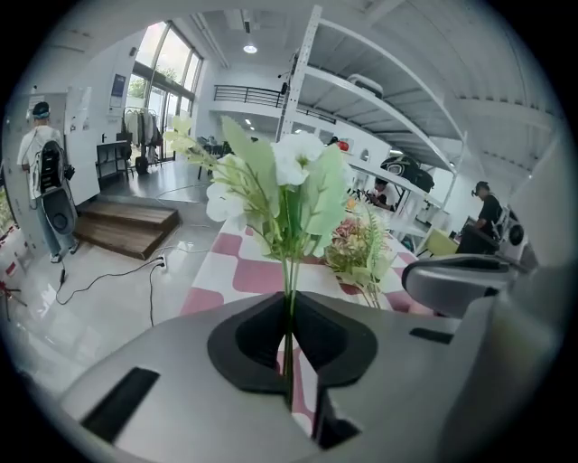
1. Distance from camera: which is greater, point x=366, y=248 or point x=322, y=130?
point x=322, y=130
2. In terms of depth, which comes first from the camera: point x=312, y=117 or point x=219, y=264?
point x=219, y=264
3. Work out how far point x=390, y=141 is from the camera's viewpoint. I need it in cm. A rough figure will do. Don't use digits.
one hundred fifteen centimetres
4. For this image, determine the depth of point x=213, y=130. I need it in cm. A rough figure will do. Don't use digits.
four hundred twenty-six centimetres
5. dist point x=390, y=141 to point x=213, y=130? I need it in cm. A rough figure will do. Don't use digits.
five hundred seventy-eight centimetres
